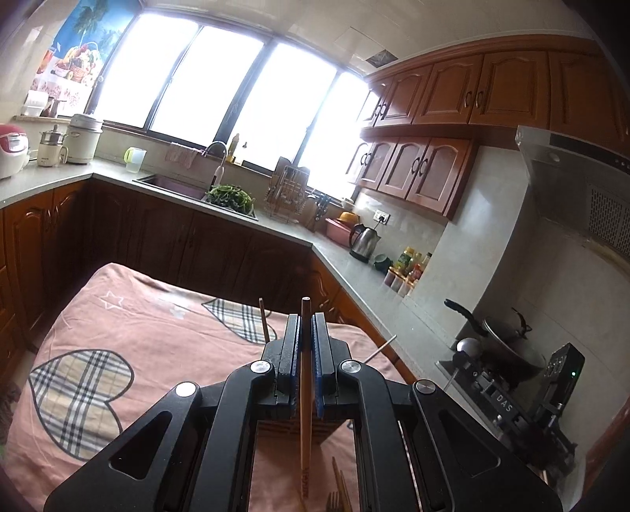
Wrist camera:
Query: Find the depth of the slatted wooden utensil holder near (289,427). (in cm) No need to be exact.
Result: 29 centimeters
Query: Quick one: depth of the wooden chopstick near (305,394)? (in cm) No need to be exact.
Result: 10 centimeters
Query: I need the actual distance from the spot at pixel (477,316) to the slatted wooden utensil holder near (289,427), not the on-screen one. (in cm) No need to be exact.
Result: 84 centimeters
Query: Of the spot at pixel (198,275) and the spot at pixel (435,273), which is a longer way from the camera?
Result: the spot at pixel (198,275)
